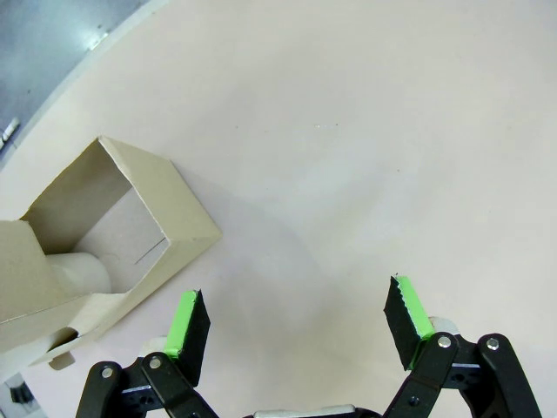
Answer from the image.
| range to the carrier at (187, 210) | 8.5 inches |
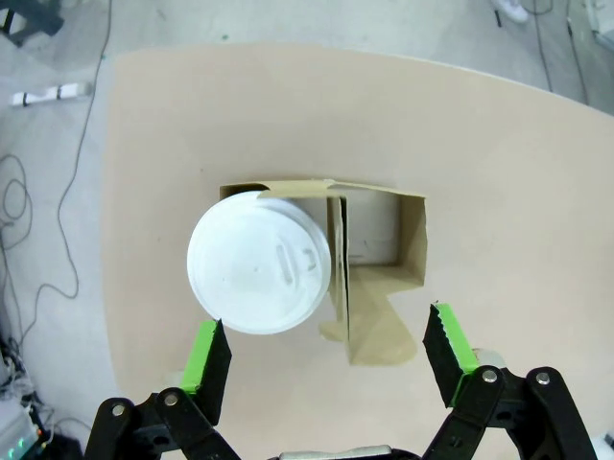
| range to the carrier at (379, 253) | 15.3 inches |
